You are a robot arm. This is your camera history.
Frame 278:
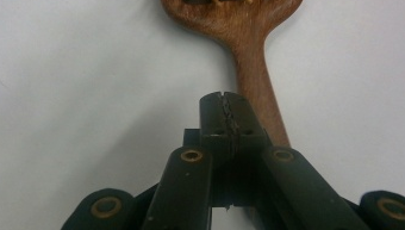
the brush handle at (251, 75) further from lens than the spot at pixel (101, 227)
yes
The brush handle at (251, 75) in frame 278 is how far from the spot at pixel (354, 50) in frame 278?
about 73 millimeters
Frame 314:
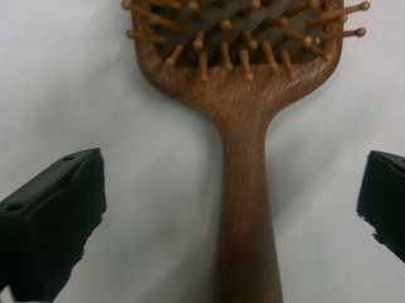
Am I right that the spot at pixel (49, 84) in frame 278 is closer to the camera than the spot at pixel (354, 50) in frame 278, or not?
yes
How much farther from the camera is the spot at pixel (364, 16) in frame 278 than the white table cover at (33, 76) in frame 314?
41 millimeters
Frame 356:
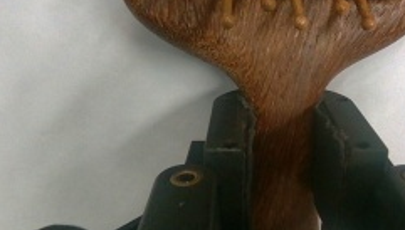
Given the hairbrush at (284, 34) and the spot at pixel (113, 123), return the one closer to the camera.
the hairbrush at (284, 34)
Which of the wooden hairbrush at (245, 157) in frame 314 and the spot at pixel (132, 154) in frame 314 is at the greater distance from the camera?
the spot at pixel (132, 154) in frame 314
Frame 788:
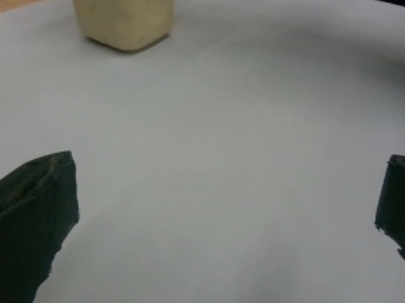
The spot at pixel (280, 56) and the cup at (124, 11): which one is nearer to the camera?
the cup at (124, 11)
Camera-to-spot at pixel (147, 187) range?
about 193 millimeters
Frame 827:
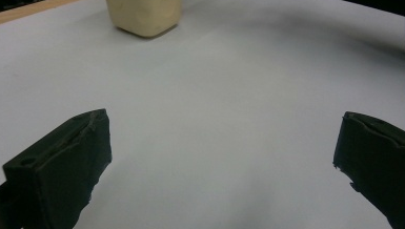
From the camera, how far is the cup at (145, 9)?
about 279 millimeters
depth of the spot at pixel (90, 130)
about 77 millimeters
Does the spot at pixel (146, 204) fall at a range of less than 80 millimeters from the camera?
no
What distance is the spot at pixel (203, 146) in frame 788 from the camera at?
about 224 millimeters
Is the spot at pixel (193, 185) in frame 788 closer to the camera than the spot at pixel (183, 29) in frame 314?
no
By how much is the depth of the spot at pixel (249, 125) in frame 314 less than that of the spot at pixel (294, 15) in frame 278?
55 millimeters
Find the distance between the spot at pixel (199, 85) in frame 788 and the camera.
about 282 millimeters
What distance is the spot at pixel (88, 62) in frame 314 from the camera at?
about 120 millimeters
